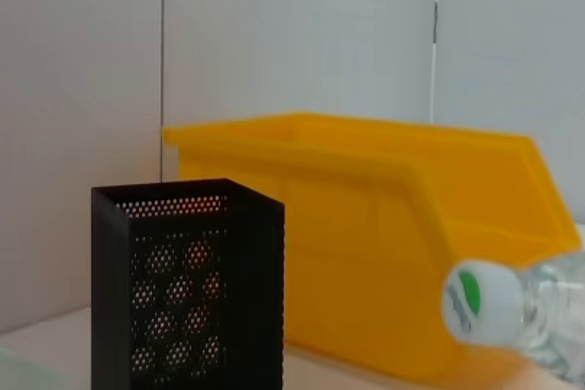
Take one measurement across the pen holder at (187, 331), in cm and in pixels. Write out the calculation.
True span ≈ 8.9 cm
Edge pixels: (92, 319), (283, 320)
Span in the image = √((283 − 92)² + (320 − 319)²) = 191 px
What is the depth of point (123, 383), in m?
0.37
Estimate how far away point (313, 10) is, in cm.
73.9
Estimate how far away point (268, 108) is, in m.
0.70
